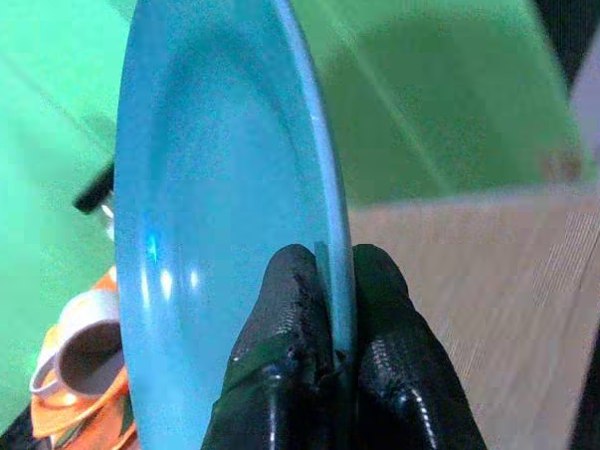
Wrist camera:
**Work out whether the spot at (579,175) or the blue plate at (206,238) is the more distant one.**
The spot at (579,175).

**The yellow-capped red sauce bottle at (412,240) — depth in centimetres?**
Not in the image.

